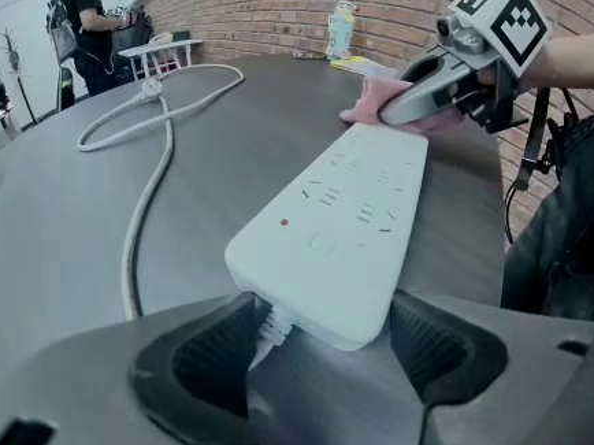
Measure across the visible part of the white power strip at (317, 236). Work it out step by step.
True size ≈ 8.6 cm
Endpoints: (252, 220), (403, 258)
Apparent size = √((403 - 252)² + (258 - 220)²) = 156 px
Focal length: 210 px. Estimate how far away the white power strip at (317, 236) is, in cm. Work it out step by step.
Depth = focal length × true size / apparent size = 210 × 8.6 / 156 = 11.6 cm
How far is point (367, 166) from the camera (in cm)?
16.3
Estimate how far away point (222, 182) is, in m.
0.171
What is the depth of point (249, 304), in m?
0.078
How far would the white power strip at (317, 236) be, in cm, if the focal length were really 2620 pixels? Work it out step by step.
Depth = focal length × true size / apparent size = 2620 × 8.6 / 156 = 144.4 cm
